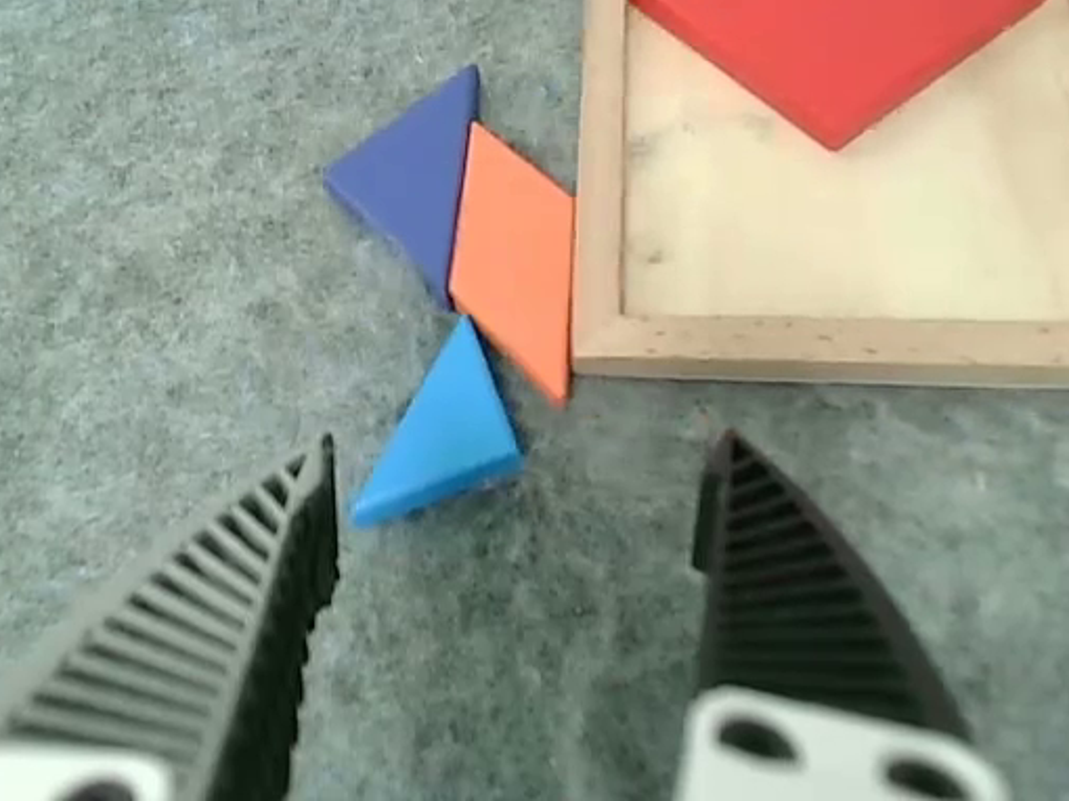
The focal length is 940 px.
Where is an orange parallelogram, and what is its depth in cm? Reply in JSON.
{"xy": [518, 256], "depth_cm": 20.3}
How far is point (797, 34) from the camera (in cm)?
21.8
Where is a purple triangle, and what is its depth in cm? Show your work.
Pixel: (411, 181)
Opposite edges: (329, 165), (461, 186)
Apparent size = √((461 - 329)² + (186 - 165)²) = 134 px
True size ≈ 3.2 cm
Depth = focal length · true size / apparent size = 940 · 3.2 / 134 = 22.4 cm
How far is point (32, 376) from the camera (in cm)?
21.4
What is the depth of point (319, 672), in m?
0.172
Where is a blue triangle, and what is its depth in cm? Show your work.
Pixel: (443, 441)
Opposite edges: (404, 417), (508, 476)
Apparent size = √((508 - 404)² + (476 - 417)²) = 120 px
True size ≈ 2.3 cm
Depth = focal length · true size / apparent size = 940 · 2.3 / 120 = 18.0 cm
